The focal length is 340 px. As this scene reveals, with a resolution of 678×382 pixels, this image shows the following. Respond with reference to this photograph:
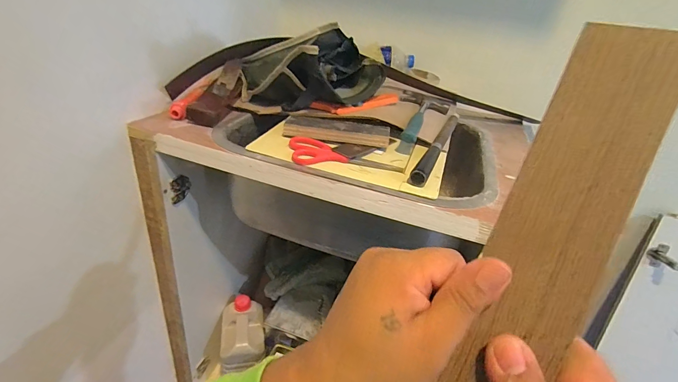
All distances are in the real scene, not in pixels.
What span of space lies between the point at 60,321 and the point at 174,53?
19.46 inches

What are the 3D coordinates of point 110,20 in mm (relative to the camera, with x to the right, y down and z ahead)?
(-330, -246, 497)

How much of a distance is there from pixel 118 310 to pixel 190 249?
0.558 ft

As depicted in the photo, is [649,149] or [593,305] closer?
[649,149]

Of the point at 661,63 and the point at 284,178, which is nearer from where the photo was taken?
the point at 661,63

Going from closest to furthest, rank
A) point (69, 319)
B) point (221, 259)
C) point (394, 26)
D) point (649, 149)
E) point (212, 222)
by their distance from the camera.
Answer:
point (649, 149), point (69, 319), point (212, 222), point (221, 259), point (394, 26)

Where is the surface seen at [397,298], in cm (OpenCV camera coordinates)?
(3.1, 5.8, 18.5)

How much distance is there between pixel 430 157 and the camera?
53.8 cm

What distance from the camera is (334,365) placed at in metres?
0.190

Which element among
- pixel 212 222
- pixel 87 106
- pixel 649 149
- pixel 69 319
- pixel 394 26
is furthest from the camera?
pixel 394 26

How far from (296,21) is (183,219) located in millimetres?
622

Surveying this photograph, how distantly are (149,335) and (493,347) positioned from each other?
80.3 centimetres

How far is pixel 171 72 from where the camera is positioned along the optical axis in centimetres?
63.9

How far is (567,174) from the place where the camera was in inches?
7.61

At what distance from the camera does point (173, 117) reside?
611 mm

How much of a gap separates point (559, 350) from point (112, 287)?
0.717 meters

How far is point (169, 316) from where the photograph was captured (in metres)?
0.800

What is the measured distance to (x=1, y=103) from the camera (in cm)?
39.8

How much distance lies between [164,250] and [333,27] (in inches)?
21.41

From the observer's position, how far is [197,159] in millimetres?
560

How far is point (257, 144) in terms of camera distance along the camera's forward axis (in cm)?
55.7

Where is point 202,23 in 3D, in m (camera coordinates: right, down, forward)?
(-0.275, -0.338, 0.693)

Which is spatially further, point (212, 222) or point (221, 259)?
point (221, 259)
